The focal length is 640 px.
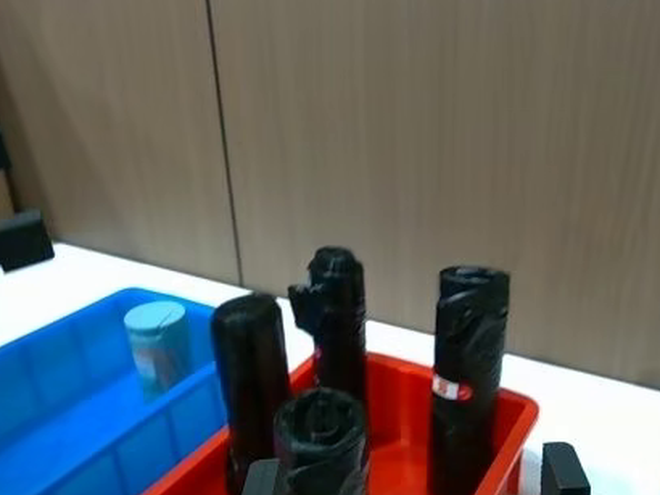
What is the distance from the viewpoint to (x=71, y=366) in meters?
0.570

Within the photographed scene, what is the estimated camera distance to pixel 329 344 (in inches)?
17.44

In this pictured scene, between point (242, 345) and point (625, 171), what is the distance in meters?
0.337

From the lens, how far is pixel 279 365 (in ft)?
1.212

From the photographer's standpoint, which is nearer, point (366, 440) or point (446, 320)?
point (366, 440)

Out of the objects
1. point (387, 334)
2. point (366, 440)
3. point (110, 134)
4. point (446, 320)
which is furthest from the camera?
point (110, 134)

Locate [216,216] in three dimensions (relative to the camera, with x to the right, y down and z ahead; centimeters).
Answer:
(-13.0, -3.5, 75.7)

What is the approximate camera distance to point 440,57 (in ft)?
1.790

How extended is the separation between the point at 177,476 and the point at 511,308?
0.348m

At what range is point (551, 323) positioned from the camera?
573mm

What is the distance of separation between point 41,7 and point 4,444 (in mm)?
514

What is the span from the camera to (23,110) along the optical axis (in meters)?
0.869

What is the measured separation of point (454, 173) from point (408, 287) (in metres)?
0.135

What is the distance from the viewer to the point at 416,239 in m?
0.622

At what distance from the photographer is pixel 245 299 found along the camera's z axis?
37.3 centimetres

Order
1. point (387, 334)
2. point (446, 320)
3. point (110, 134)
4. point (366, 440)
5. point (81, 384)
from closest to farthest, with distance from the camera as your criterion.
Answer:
point (366, 440) < point (446, 320) < point (81, 384) < point (387, 334) < point (110, 134)

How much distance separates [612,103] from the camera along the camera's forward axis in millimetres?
479

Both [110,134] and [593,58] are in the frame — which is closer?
[593,58]

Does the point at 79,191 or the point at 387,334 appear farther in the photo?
the point at 79,191

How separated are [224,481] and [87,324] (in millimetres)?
240

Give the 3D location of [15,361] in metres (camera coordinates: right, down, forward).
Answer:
(-0.250, 0.092, 0.529)

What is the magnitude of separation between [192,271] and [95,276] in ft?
0.404

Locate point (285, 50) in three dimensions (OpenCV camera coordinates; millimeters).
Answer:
(-42, -190, 629)
